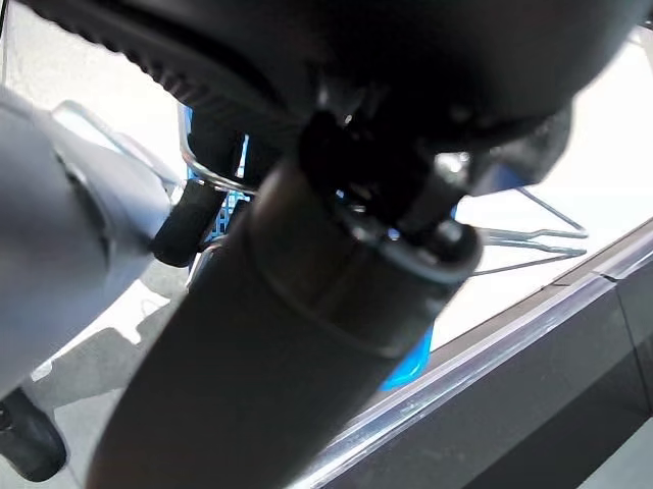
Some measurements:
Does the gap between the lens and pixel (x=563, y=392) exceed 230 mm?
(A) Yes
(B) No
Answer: (A) Yes
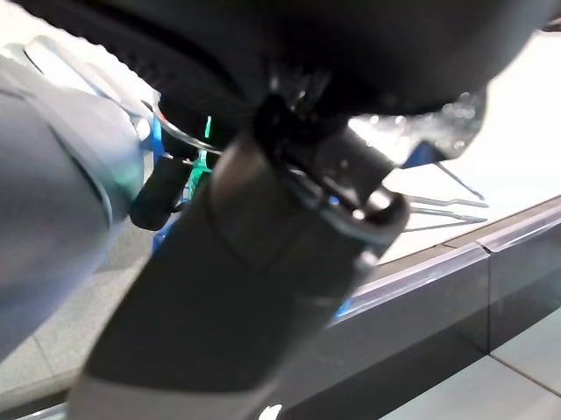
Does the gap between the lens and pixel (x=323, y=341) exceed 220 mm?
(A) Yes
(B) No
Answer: (A) Yes
